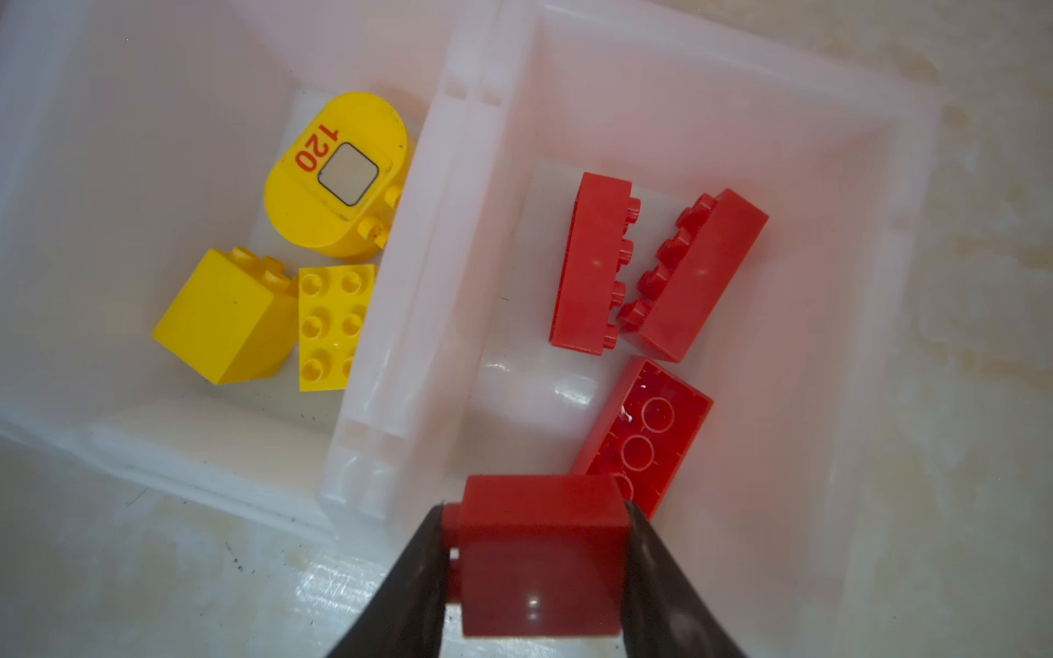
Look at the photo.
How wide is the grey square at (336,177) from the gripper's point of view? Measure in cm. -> About 1.9 centimeters.
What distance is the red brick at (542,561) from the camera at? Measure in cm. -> 8.1 centimeters.
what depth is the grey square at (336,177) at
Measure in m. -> Roughly 0.142 meters from the viewpoint.
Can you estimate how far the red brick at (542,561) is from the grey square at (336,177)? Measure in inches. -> Close to 5.5 inches.
